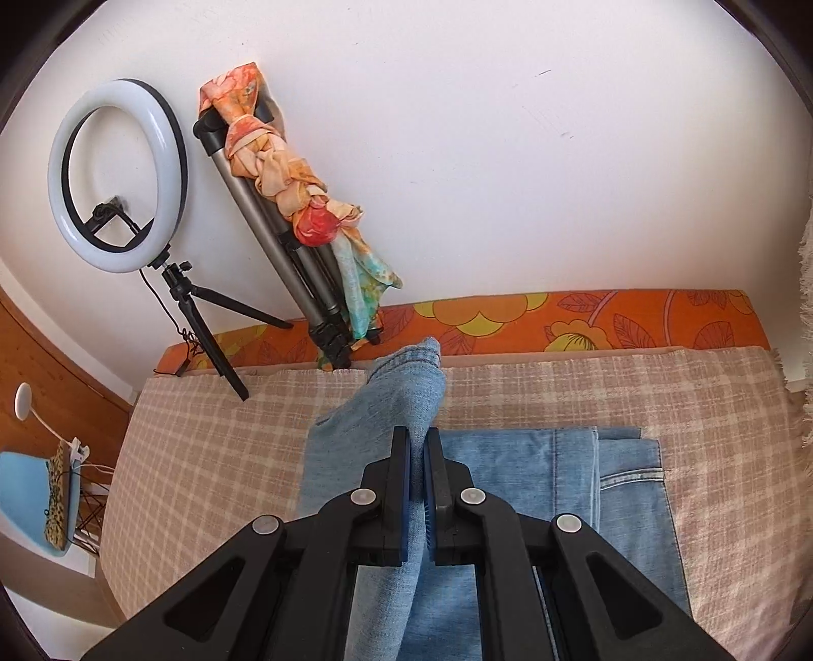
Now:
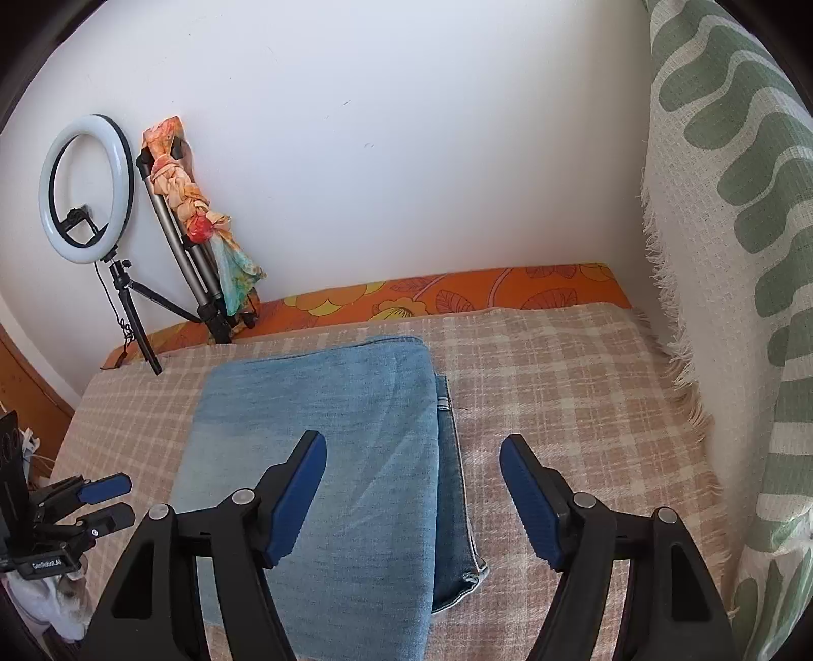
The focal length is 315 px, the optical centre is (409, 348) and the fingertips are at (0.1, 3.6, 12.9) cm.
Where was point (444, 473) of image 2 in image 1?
[662, 546]
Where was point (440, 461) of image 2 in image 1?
[658, 534]
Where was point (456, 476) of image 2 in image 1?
[672, 548]
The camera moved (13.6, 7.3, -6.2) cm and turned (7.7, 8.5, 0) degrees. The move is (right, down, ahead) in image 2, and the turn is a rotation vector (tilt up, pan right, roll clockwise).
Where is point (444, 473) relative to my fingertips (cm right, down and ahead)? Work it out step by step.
In image 1: (662, 546)
Lens distortion: too large to triangulate
Depth by eye ≈ 19.8 cm
Right of the camera ≈ 2.4 cm
Down from the camera ≈ 8.3 cm
Offset = (right, down, depth) − fingertips = (2.4, 8.3, 19.8) − (0.1, 3.6, 12.9) = (2.3, 4.7, 6.9) cm
Between the fingers? no
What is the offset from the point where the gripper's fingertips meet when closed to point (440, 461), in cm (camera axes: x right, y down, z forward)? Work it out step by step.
In image 1: (658, 534)
Lens distortion: too large to triangulate
Depth by eye ≈ 20.6 cm
Right of the camera ≈ 2.2 cm
Down from the camera ≈ 7.8 cm
Offset = (right, down, depth) − fingertips = (2.2, 7.8, 20.6) − (0.1, 3.6, 12.9) = (2.1, 4.2, 7.7) cm
Between the fingers? no
